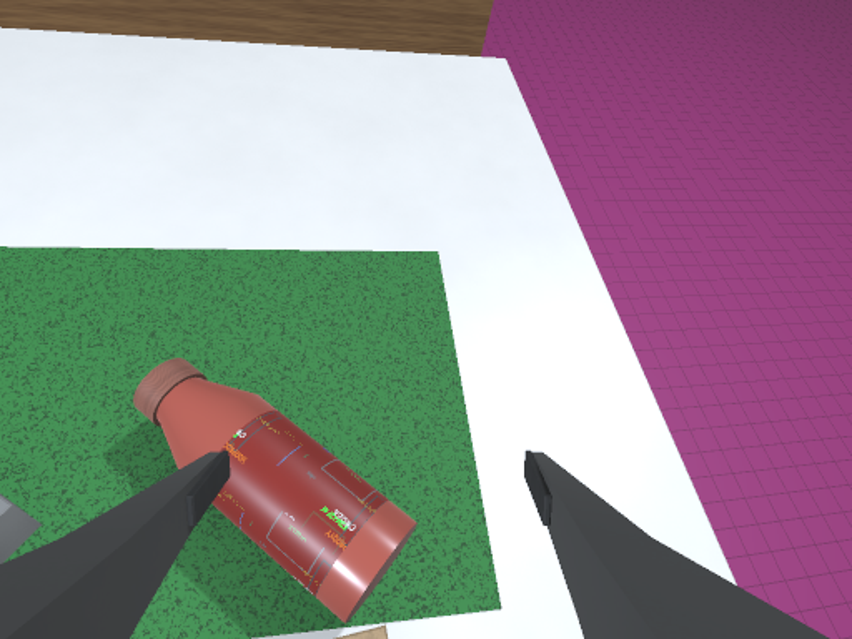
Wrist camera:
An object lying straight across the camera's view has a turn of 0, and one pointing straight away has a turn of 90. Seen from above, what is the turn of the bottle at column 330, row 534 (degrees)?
36
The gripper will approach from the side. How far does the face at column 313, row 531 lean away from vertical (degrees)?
66
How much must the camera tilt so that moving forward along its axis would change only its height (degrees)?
37
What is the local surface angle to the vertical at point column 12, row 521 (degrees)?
0
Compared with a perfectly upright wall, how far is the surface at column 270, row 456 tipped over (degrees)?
88
